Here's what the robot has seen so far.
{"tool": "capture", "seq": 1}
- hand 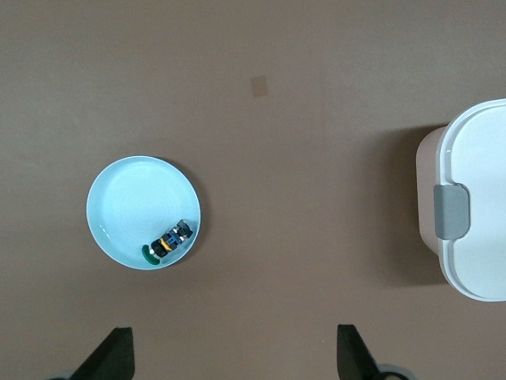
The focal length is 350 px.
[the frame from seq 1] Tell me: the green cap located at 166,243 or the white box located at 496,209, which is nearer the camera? The closer one is the white box.
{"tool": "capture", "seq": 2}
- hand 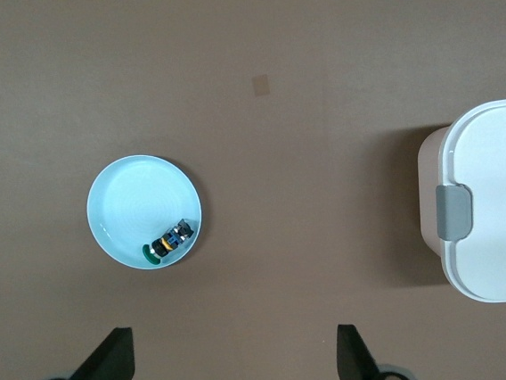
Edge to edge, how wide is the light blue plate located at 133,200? It's about 19 cm across.
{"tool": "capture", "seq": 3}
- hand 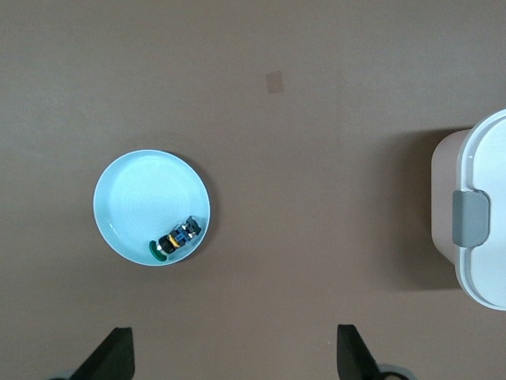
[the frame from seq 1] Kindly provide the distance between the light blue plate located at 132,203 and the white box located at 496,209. That's roughly 51 cm.
